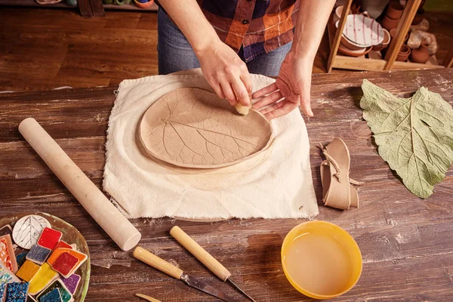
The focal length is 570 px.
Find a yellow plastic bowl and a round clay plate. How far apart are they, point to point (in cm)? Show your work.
Yellow plastic bowl: pixel (321, 260), depth: about 104.0 cm
Round clay plate: pixel (201, 130), depth: about 119.1 cm
Gap in the image plane: about 32.9 cm
Depth gap = 119.1 - 104.0 = 15.1 cm
Straight-line distance = sqrt(gap in the image plane^2 + depth gap^2) = sqrt(32.9^2 + 15.1^2) = 36.2 cm
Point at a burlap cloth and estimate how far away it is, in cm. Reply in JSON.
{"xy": [204, 187], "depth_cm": 113.6}
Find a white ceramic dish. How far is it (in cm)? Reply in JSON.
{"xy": [362, 30], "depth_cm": 215.9}
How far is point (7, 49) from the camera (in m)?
2.351
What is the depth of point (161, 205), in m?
1.108
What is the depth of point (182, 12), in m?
1.235
